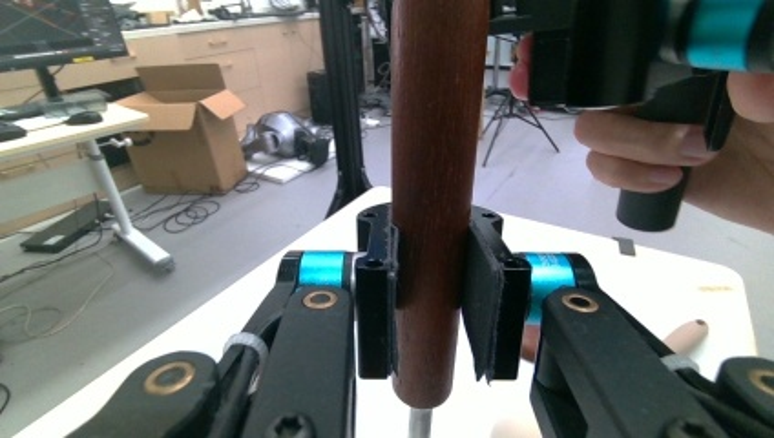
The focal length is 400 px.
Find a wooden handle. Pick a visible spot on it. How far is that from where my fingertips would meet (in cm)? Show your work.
Where the fingertips would meet: pixel (421, 244), depth ≈ 11.4 cm
Wooden handle: pixel (439, 26), depth ≈ 7.7 cm
Ahead = object depth − fingertip depth = 7.7 − 11.4 = -3.7 cm
Right of the fingertips ≈ 0.0 cm
Down from the fingertips ≈ -4.5 cm
Distance = √(ahead² + right² + down²) = √((-3.7)² + 0.0² + (-4.5)²) = 5.8 cm
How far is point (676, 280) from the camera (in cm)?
51.0
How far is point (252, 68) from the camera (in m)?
2.917
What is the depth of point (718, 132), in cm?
13.7
